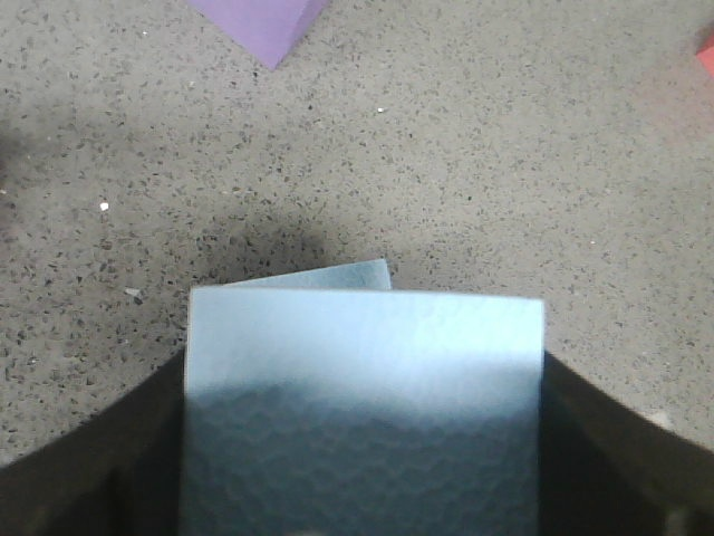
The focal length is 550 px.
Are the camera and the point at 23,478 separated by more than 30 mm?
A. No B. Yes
B.

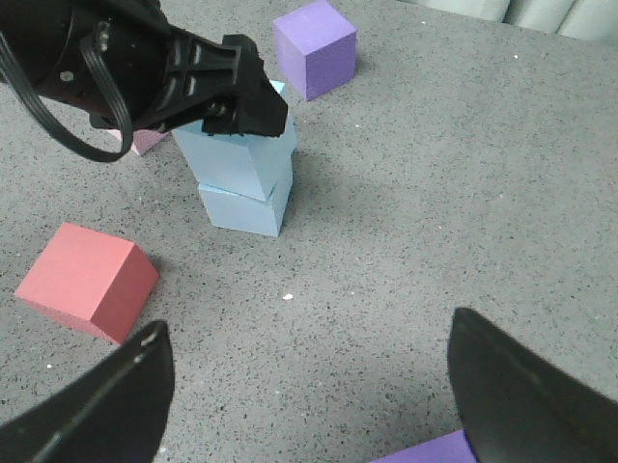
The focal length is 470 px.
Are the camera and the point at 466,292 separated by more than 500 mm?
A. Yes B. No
B.

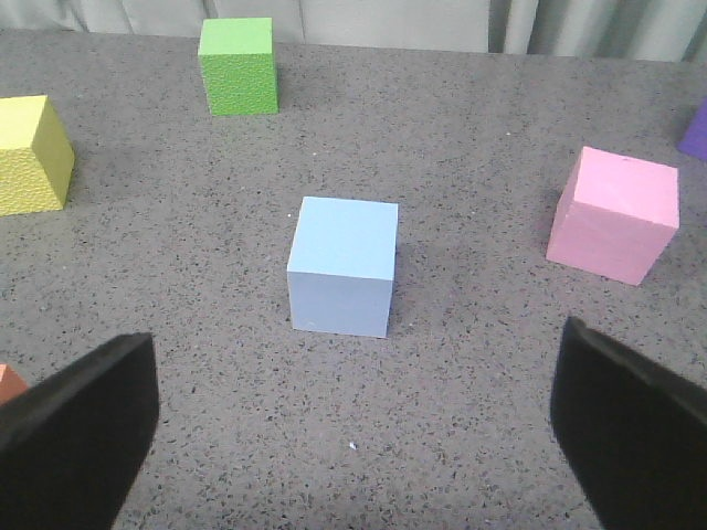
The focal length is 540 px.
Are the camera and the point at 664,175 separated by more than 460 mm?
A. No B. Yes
A.

